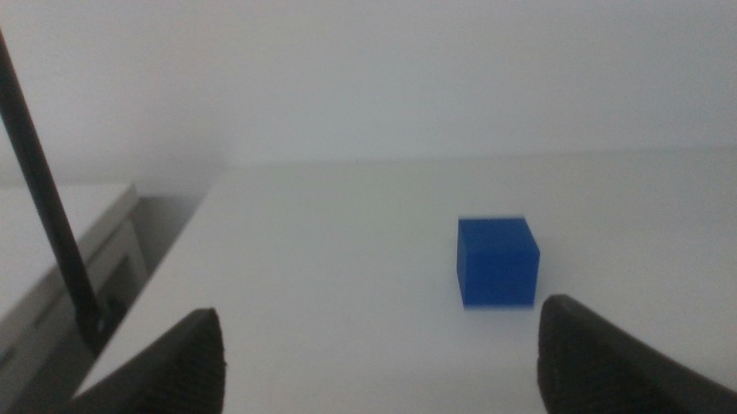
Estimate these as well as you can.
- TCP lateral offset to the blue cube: Right by 8.7 centimeters.
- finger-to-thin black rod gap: 40.3 centimeters.
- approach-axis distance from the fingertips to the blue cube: 23.0 centimeters.
